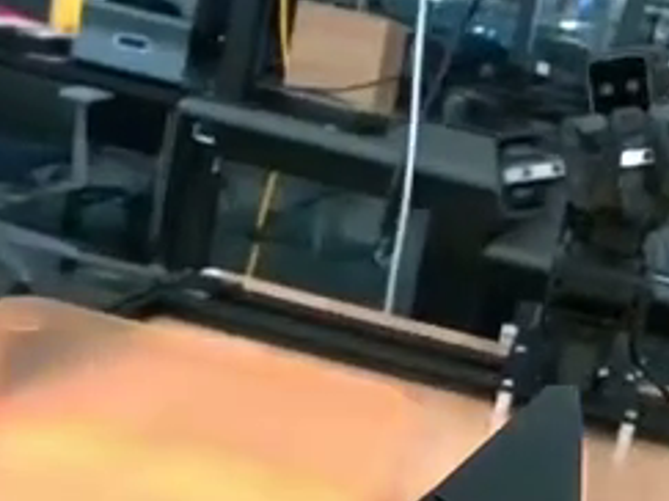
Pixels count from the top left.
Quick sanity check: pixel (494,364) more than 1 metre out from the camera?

No

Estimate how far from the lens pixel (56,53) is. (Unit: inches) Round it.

Around 80 inches

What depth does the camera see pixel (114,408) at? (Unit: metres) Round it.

Around 0.61 metres

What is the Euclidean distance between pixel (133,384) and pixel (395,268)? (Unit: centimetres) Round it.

Around 57 centimetres

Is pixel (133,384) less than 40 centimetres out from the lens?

No

